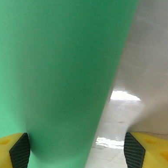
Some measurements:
Q: Given the gripper's current pointing direction, how far ahead of the fingertips is the paper @ x=49, y=58?
A: 1.0 cm
Q: What side-to-side motion aligns the claw with the paper @ x=49, y=58?
A: left 1.3 cm
Q: Estimate the vertical offset, in the gripper's own frame, from the end-effector axis to the paper @ x=49, y=58.
A: up 4.4 cm
